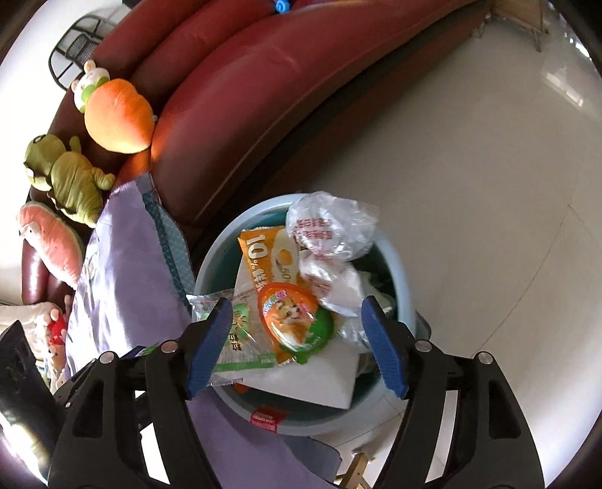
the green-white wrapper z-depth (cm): 18.7
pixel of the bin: x=205, y=267
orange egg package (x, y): x=290, y=316
